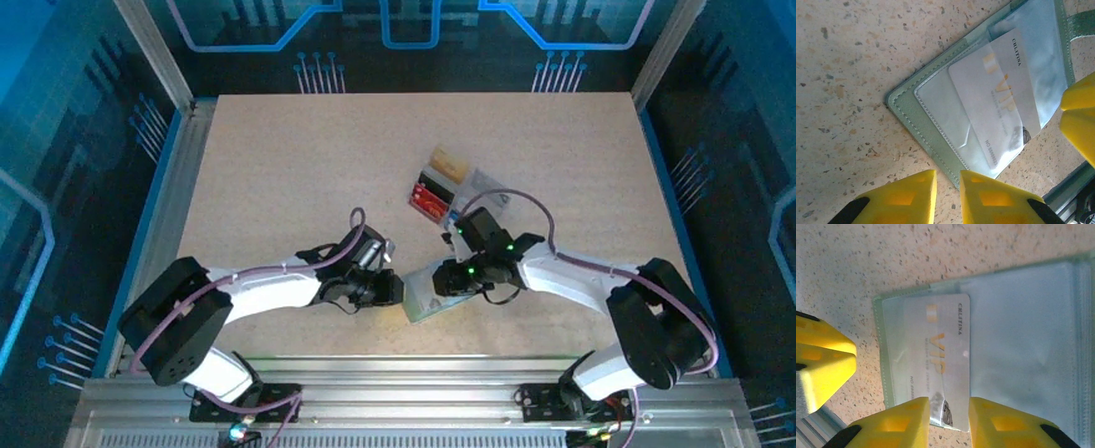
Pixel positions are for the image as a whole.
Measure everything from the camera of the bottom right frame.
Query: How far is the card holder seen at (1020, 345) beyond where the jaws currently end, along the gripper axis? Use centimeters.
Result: The card holder seen at (1020, 345) is 2.1 centimeters ahead.
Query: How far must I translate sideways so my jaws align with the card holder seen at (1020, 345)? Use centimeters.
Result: It comes to 4.0 centimeters right.
